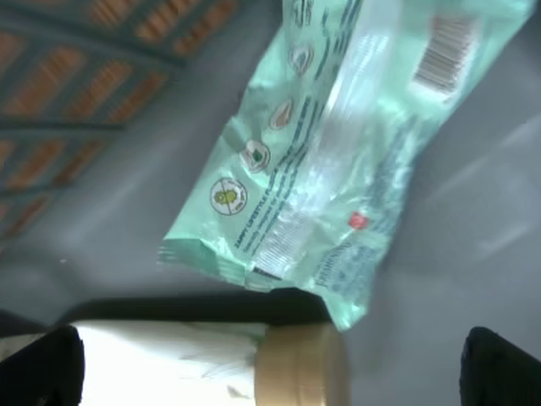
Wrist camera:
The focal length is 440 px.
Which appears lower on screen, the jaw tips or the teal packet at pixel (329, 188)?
the jaw tips
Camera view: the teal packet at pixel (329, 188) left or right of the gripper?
right
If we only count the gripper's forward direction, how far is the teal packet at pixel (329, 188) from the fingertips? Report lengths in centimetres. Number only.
6.3
